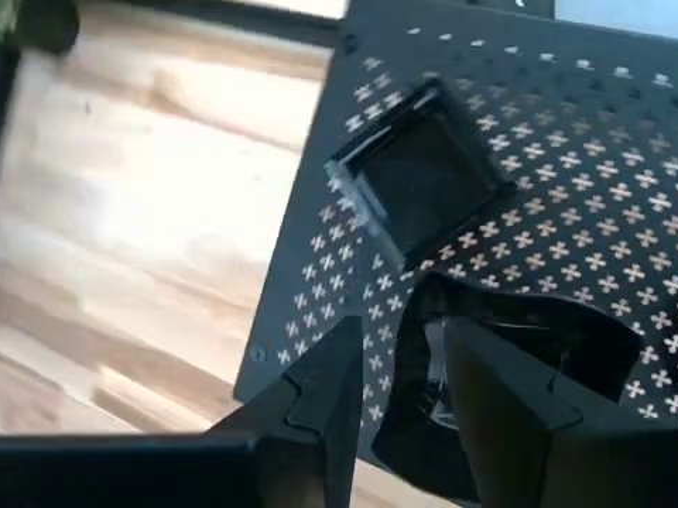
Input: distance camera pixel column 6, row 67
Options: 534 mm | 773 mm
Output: 534 mm
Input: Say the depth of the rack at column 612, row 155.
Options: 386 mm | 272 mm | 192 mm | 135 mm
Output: 192 mm
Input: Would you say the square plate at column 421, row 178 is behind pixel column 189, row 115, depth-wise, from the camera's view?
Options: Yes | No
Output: No
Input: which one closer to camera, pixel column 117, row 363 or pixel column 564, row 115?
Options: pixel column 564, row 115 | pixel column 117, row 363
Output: pixel column 564, row 115
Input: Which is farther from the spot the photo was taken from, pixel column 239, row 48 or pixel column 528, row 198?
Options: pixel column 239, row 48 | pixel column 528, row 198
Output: pixel column 239, row 48
